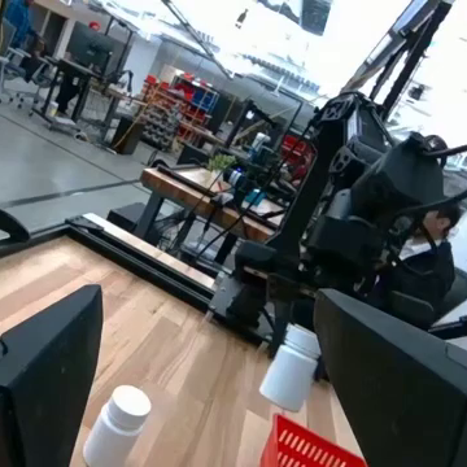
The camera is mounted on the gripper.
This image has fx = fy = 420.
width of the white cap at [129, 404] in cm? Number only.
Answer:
3.4
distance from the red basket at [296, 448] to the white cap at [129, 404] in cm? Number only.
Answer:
21.0
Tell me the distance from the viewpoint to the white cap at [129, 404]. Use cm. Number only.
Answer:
35.8
